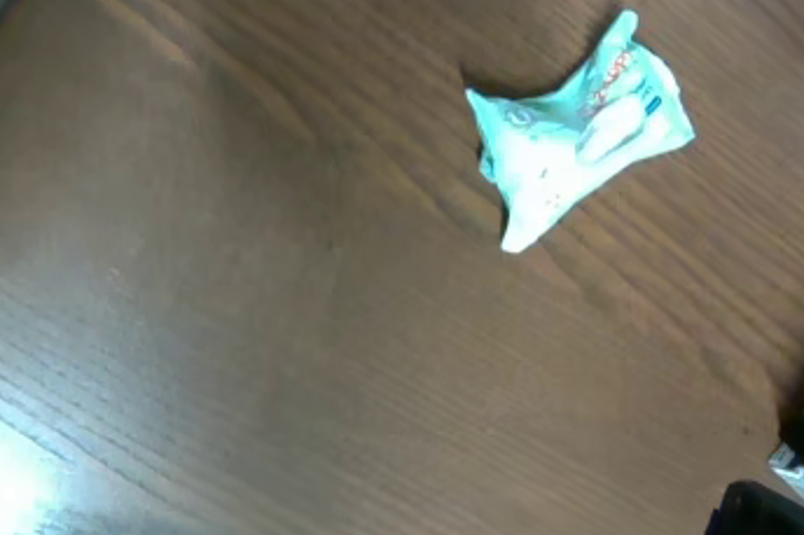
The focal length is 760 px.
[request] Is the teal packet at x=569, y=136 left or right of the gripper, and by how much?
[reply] Roughly 0.111 metres to the right for the teal packet at x=569, y=136.
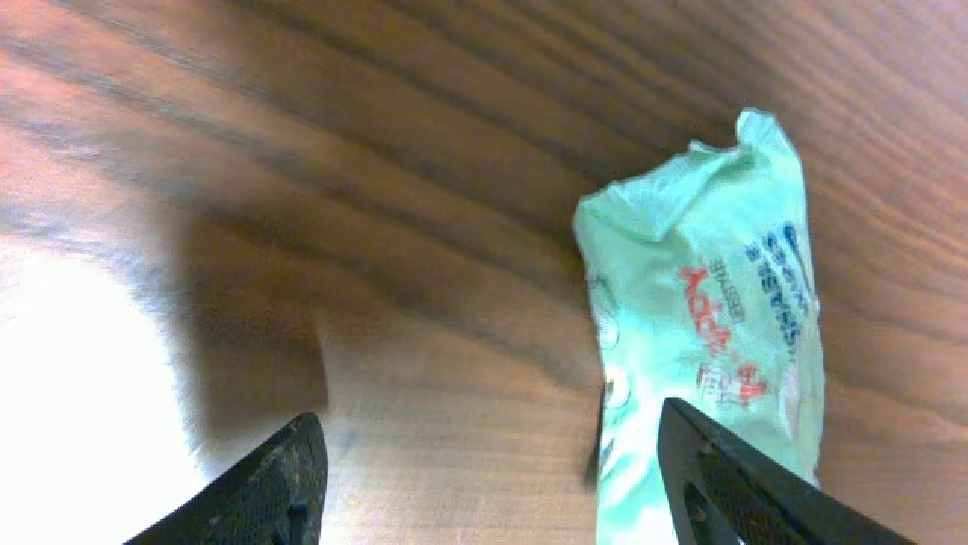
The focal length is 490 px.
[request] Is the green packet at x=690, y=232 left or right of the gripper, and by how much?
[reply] Roughly 0.052 metres to the right for the green packet at x=690, y=232.
